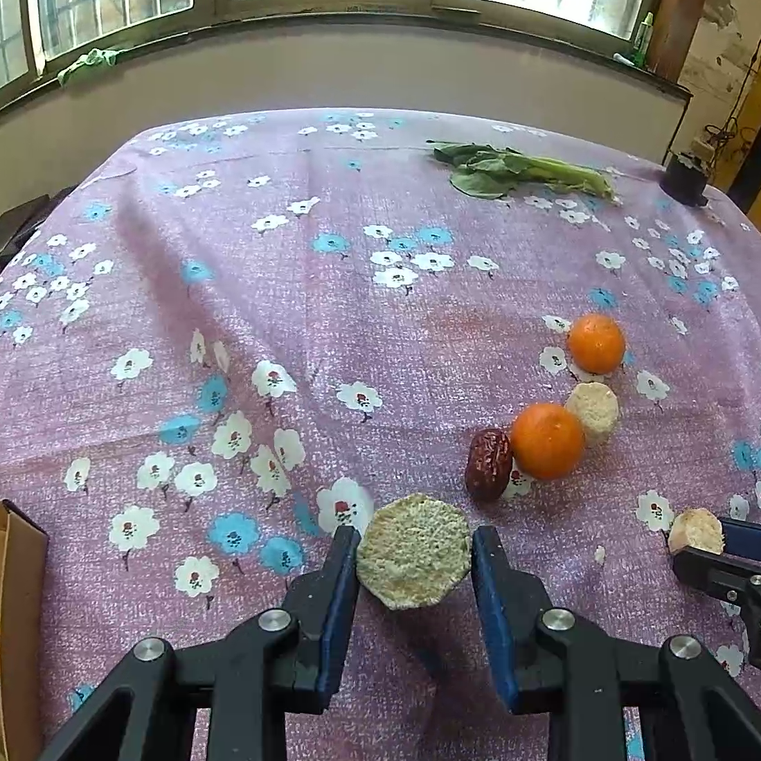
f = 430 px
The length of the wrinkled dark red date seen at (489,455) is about 3.3 cm.
